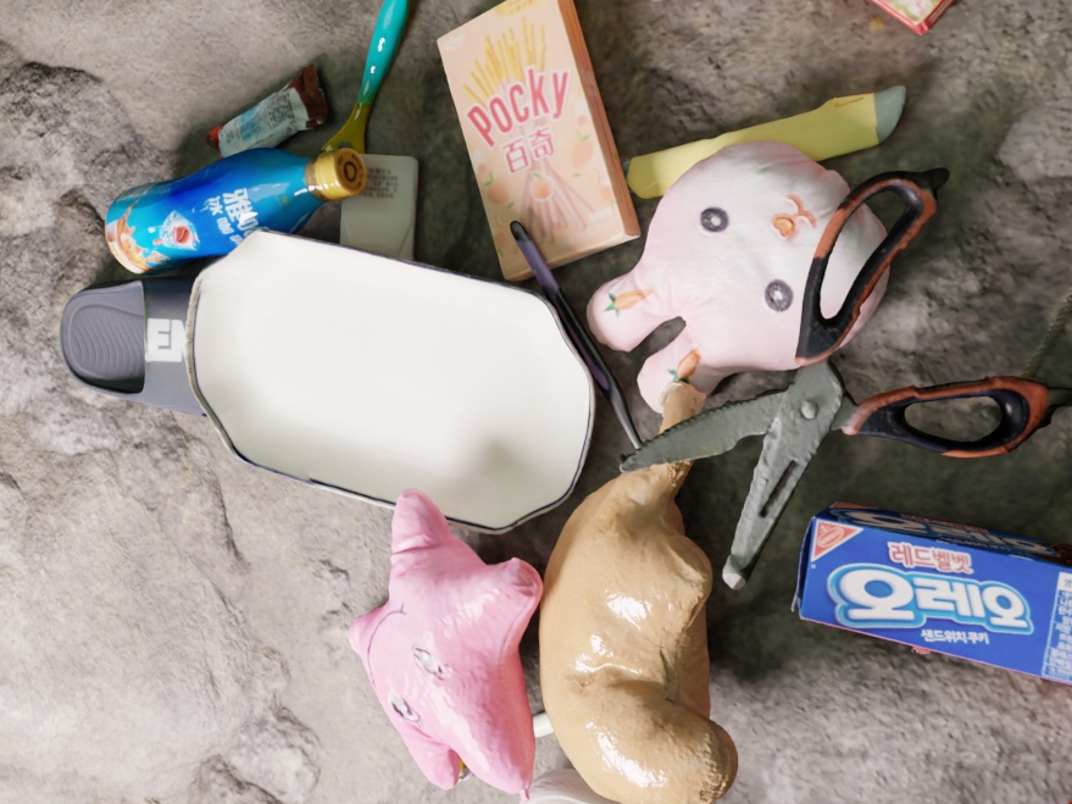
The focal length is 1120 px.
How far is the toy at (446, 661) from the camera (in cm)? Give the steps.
Opposite edges: (440, 511), (430, 782)
Actual size parallel to the image plane ≈ 16.1 cm
Apparent size = sqrt((440 - 430)^2 + (782 - 511)^2) = 271 px
Depth = focal length * actual size / apparent size = 1120 * 16.1 / 271 = 66.5 cm
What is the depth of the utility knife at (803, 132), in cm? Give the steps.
Opposite edges: (626, 179), (902, 111)
Actual size parallel to the image plane ≈ 15.4 cm
Apparent size = sqrt((902 - 626)^2 + (179 - 111)^2) = 284 px
Depth = focal length * actual size / apparent size = 1120 * 15.4 / 284 = 60.7 cm
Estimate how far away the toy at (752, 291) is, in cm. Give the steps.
Opposite edges: (816, 161), (646, 404)
Actual size parallel to the image plane ≈ 15.8 cm
Apparent size = sqrt((816 - 646)^2 + (404 - 161)^2) = 297 px
Depth = focal length * actual size / apparent size = 1120 * 15.8 / 297 = 59.6 cm
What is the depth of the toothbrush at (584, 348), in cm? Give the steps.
Opposite edges: (514, 222), (643, 445)
Actual size parallel to the image plane ≈ 14.8 cm
Apparent size = sqrt((643 - 514)^2 + (445 - 222)^2) = 258 px
Depth = focal length * actual size / apparent size = 1120 * 14.8 / 258 = 64.2 cm
